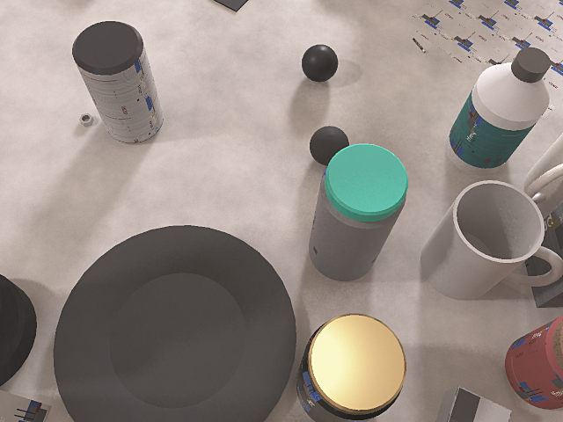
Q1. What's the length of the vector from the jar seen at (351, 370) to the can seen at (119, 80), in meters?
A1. 0.333 meters.

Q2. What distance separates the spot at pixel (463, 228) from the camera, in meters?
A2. 0.550 meters.

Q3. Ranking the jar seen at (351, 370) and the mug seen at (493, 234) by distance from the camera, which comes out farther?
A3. The mug.

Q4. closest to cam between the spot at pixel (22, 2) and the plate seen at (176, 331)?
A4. The plate seen at (176, 331).

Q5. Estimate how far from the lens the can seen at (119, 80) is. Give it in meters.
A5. 0.501 meters.

